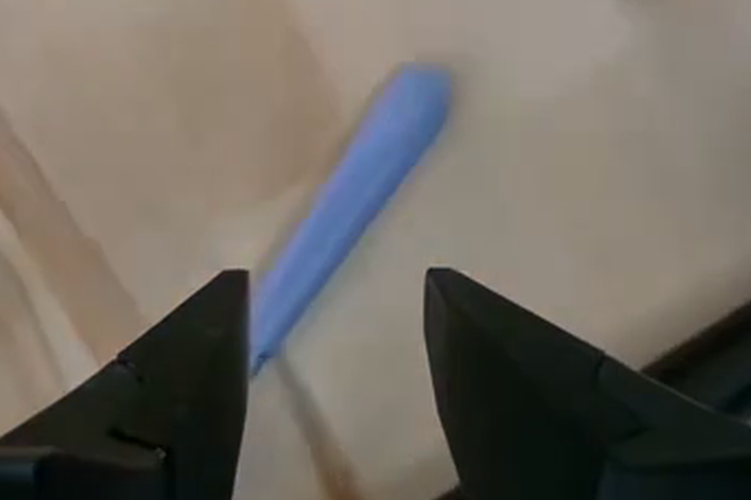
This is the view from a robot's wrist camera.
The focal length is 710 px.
**Quick check: fingertips to the pale lavender handle, along the approach axis, how far? (in mm)**
90

**For this frame, decide whether the end effector is aligned with the pale lavender handle to within 8.8 millimetres. True or false?**
False.

